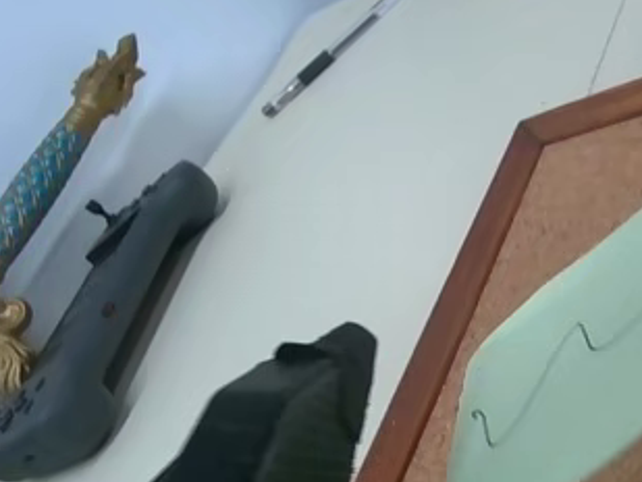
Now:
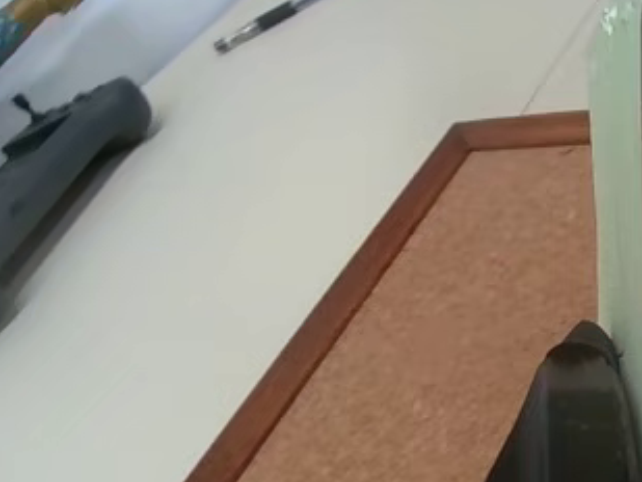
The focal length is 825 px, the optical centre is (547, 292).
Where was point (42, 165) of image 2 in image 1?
[125, 263]
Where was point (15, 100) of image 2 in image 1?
[89, 207]
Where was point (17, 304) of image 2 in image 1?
[127, 404]
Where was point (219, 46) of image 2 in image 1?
[267, 111]
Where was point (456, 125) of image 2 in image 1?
[522, 124]
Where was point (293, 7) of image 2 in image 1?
[330, 55]
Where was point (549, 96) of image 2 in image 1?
[612, 71]
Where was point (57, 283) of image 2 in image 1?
[160, 375]
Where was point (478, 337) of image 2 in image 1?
hidden
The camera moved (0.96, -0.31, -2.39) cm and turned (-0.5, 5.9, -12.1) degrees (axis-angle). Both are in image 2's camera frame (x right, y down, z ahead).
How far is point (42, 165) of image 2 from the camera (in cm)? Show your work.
Match in image 1: (125, 263)
Lens distortion: too large to triangulate
Estimated depth ≈ 45.1 cm
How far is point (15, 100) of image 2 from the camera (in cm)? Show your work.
Match in image 1: (89, 207)
Lens distortion: too large to triangulate
Estimated depth ≈ 50.8 cm
